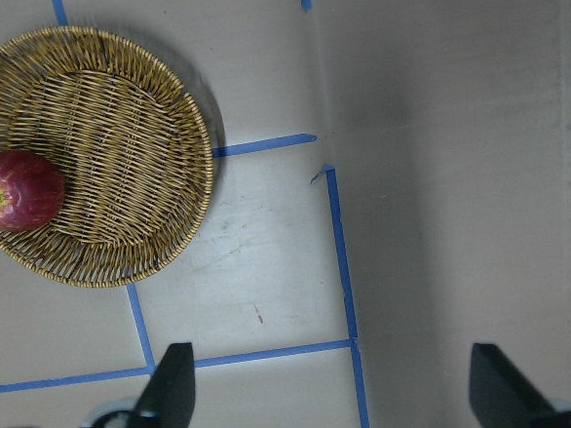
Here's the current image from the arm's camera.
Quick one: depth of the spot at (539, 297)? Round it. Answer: 51 cm
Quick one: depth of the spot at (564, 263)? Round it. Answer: 50 cm
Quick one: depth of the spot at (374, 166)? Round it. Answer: 47 cm
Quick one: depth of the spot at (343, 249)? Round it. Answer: 50 cm
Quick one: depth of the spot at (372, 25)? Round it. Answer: 44 cm
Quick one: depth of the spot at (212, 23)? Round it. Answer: 44 cm
